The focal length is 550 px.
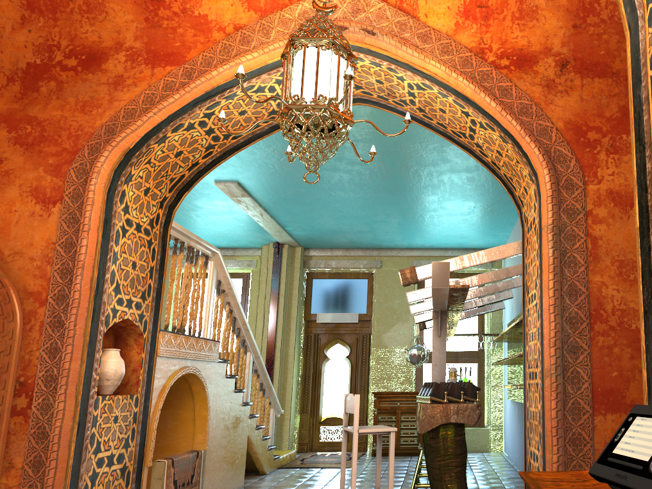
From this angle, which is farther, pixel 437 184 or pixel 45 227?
pixel 437 184

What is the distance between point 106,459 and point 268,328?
693cm

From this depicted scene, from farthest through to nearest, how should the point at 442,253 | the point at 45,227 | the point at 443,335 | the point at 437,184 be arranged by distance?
1. the point at 442,253
2. the point at 437,184
3. the point at 443,335
4. the point at 45,227

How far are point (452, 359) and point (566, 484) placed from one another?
995 centimetres

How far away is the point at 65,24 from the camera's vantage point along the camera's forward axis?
541cm

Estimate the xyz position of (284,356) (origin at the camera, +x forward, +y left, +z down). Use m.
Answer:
(11.94, 0.82, 2.37)

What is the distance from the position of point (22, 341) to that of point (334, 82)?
123 inches

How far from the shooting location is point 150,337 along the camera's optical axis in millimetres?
5678

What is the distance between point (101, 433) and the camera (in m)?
4.92

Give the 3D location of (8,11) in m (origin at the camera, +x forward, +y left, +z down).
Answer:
(5.50, 2.61, -1.92)

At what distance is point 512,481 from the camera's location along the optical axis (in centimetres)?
746

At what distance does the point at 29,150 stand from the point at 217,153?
4.94 feet

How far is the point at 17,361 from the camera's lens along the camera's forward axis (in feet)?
15.6

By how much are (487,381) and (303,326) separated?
429 centimetres

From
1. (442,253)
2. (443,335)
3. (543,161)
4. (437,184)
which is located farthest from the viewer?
(442,253)

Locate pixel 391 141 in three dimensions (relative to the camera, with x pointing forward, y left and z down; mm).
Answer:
(6996, -802, -1297)

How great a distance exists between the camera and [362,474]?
8684mm

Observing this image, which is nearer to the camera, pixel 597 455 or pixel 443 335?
pixel 597 455

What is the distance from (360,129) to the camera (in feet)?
22.2

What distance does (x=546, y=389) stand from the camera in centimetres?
387

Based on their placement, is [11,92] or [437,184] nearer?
[11,92]

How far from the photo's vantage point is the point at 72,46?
5.39 m

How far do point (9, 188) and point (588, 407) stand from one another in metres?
4.95
